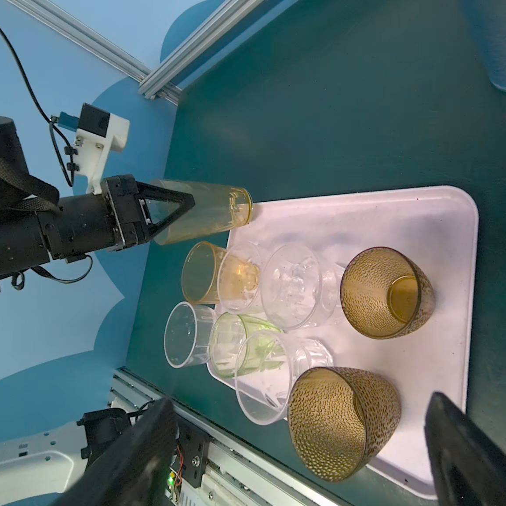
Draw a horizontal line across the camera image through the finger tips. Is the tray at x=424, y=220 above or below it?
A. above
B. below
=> A
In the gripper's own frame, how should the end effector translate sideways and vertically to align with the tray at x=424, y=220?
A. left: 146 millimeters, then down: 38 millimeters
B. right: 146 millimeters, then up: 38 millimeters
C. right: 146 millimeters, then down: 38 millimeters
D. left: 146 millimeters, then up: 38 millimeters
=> C
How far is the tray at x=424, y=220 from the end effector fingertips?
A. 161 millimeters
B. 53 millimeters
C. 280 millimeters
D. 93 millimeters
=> C
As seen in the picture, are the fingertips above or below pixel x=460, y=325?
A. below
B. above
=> A
